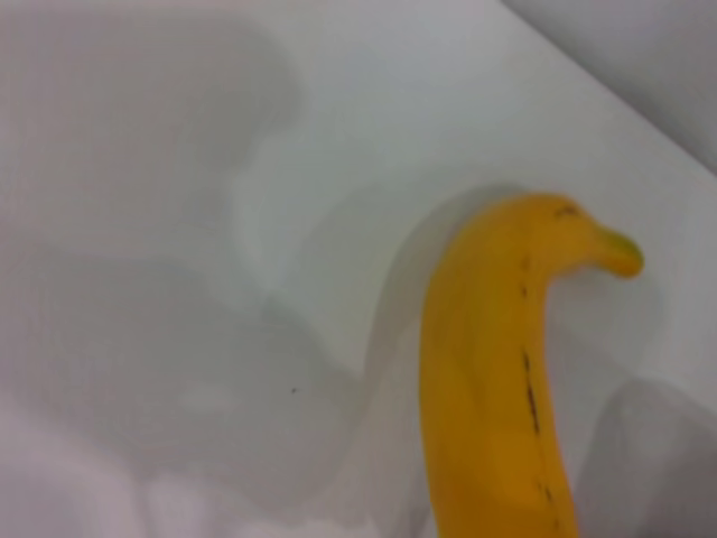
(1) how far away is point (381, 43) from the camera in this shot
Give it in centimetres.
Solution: About 26.6cm from the camera.
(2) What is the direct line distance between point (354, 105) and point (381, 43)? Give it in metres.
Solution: ~0.030m
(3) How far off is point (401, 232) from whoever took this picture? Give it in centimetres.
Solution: It's 26.0cm away.
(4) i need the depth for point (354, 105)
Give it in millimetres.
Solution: 257mm.
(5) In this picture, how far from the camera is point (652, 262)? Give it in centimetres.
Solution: Depth: 32.3cm.
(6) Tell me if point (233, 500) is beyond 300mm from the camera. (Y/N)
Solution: N
